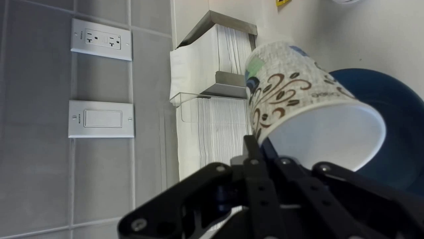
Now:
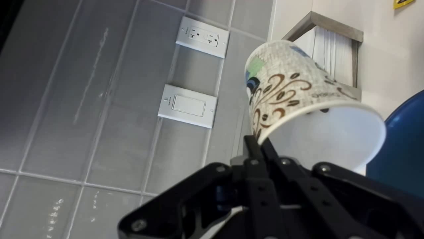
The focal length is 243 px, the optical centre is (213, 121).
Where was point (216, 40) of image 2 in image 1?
[118, 42]
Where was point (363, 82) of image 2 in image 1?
hidden
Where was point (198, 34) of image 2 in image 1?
[96, 38]
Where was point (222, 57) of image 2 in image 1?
[129, 60]
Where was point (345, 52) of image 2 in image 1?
[245, 45]
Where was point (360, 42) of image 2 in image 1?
[255, 35]
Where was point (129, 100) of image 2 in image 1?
[25, 127]
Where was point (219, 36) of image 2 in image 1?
[121, 37]
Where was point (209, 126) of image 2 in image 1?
[131, 136]
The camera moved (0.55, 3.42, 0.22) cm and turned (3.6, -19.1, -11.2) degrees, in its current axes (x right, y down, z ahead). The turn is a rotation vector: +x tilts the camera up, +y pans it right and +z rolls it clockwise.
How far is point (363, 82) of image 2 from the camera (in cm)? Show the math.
In image 1: hidden, so can't triangulate
Depth: about 41.9 cm
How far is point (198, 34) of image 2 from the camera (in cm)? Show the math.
In image 1: (96, 38)
Lens distortion: small
With the camera's turn undone = (96, 38) rotated by (-3.6, 19.1, 11.2) degrees = (200, 49)
Disparity in y = 49 - 34 = 15 px
Pixels from centre = 49 - 121 = -72 px
Depth = (focal length * move down - pixels from centre * move ahead) / disparity = (243 * 3.42 - (-72) * 0.22) / 15 = (831.06 - (-15.84)) / 15 = 846.9 / 15 = 56.5 cm
